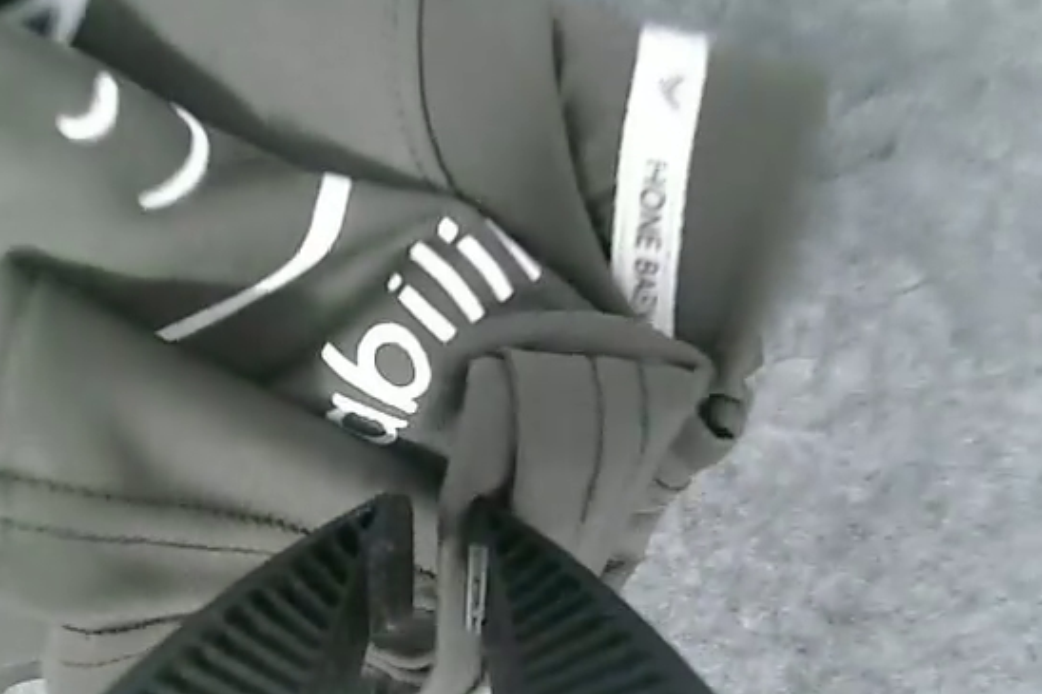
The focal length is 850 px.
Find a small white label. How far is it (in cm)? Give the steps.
Position in the image: (672, 59)
Endpoints: (618, 175), (686, 184)
Span in the image = √((686 - 618)² + (184 - 175)²) = 69 px
Physical span ≈ 1.0 cm
Distance from the camera = focal length × physical span / span in the image = 850 × 1.0 / 69 = 12.3 cm
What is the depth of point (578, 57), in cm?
12.6
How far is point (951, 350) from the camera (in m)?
0.161
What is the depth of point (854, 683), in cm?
20.0
